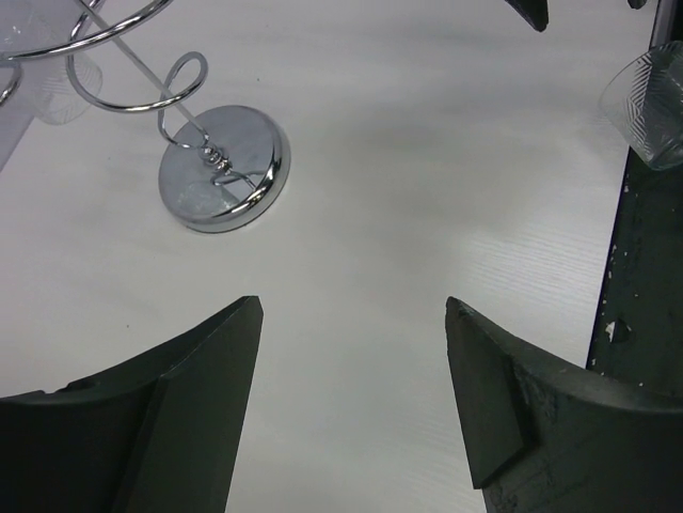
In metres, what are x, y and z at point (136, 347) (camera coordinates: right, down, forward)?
(-0.207, 0.089, 0.406)

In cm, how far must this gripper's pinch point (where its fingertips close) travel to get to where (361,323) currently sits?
21.6

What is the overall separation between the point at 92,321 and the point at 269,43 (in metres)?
0.372

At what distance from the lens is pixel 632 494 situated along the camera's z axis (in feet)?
0.173

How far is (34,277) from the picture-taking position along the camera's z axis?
46.6cm

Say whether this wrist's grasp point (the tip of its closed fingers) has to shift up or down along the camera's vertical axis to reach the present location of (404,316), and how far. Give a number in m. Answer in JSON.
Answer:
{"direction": "down", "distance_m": 0.031}

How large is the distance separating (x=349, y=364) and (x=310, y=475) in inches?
3.59

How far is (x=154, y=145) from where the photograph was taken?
0.489m

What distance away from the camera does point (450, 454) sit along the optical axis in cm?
31.2

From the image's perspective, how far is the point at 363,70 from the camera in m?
0.452

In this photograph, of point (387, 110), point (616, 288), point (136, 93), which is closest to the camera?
point (616, 288)

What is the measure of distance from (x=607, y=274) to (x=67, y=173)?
592 mm

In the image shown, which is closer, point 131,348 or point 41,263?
point 131,348

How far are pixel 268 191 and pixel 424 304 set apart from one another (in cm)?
18.9

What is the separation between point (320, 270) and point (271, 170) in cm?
11.7

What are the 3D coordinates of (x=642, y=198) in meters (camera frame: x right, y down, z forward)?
(0.243, -0.048, 0.339)

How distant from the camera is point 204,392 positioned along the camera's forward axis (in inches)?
3.83

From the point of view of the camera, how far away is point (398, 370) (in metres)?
0.341

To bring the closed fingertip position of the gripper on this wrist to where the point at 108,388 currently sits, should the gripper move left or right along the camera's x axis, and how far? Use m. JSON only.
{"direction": "left", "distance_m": 0.043}

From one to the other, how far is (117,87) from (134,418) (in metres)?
0.592

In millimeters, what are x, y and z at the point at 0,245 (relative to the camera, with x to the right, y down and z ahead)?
(-416, -14, 495)

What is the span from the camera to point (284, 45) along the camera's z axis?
492mm

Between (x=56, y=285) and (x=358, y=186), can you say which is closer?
(x=358, y=186)

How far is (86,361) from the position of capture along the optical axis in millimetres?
413

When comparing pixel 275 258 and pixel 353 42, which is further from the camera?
pixel 353 42

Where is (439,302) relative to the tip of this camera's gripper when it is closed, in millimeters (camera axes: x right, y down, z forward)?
(77, 19, 202)

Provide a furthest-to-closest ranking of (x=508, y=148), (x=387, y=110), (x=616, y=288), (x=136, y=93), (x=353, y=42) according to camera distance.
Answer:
(x=136, y=93) > (x=353, y=42) > (x=387, y=110) > (x=508, y=148) > (x=616, y=288)
